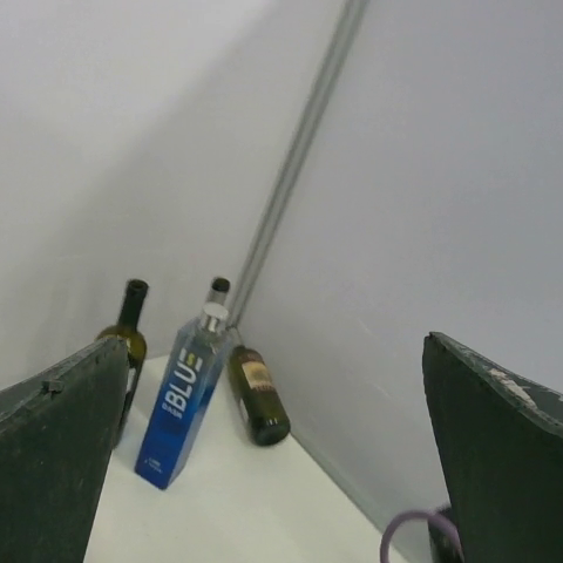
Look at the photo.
Quick one: is the bottle at pixel [256, 398] under 4 centimeters wide?
[A] No [B] Yes
Answer: [A] No
Based on this photo, what's the distance between the bottle at pixel [256, 398] and the metal rod at pixel [346, 28]?
[A] 43.3 centimeters [B] 64.9 centimeters [C] 97.1 centimeters [D] 29.0 centimeters
Answer: [B] 64.9 centimeters
